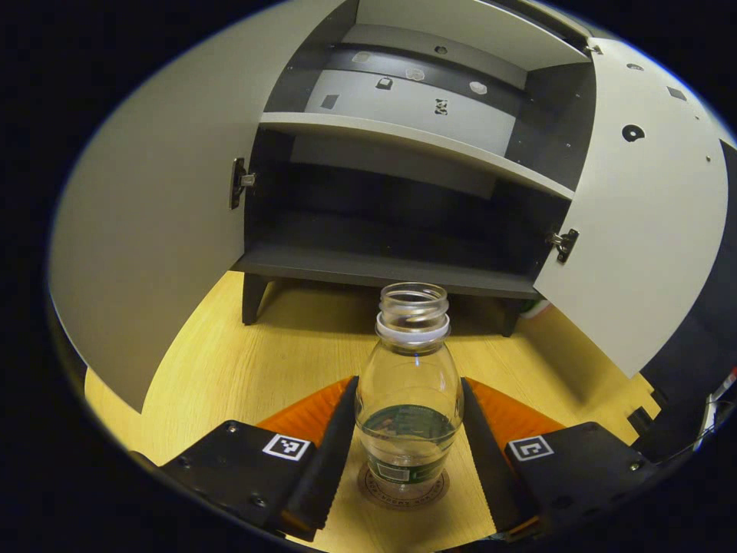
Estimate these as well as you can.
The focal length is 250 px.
Question: From the camera, how far is the spot at <329, 157>? Give it in inches. Just the number.
Answer: 17.5

Question: From the camera, how far is the bottle at pixel <409, 392>? Give it in inches. Just the number.
Answer: 4.2

Question: From the camera, how far is the spot at <347, 390>? Give it in inches. Just the number.
Answer: 5.1

Question: From the camera, how far is the spot at <431, 373>? Give it in inches. Just the number.
Answer: 4.3

Question: From the camera, how far is the spot at <291, 225>? Give it in inches. Just the number.
Answer: 15.0

